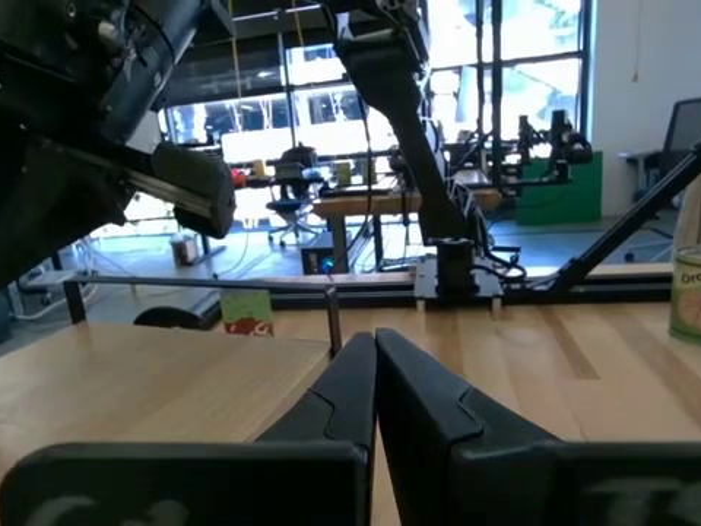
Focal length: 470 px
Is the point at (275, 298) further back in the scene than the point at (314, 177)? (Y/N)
N

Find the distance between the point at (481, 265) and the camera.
Depth: 0.749 m.

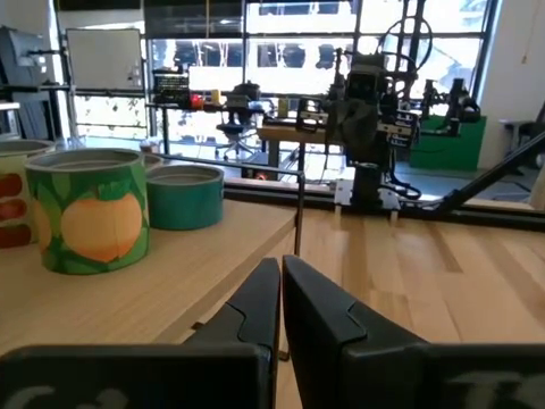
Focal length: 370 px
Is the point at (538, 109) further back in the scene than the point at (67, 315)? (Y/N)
Y

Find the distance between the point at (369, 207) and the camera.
Depth: 0.735 m.

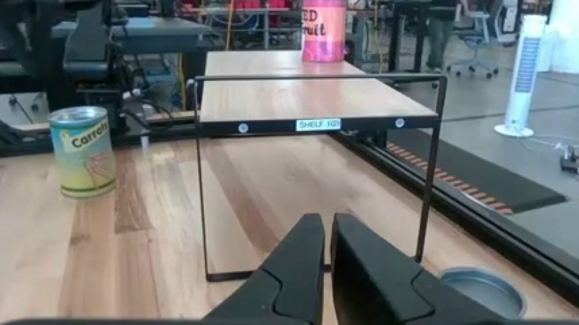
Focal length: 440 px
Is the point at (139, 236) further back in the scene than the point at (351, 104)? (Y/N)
Y

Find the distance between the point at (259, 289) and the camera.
Depth: 0.066 m.

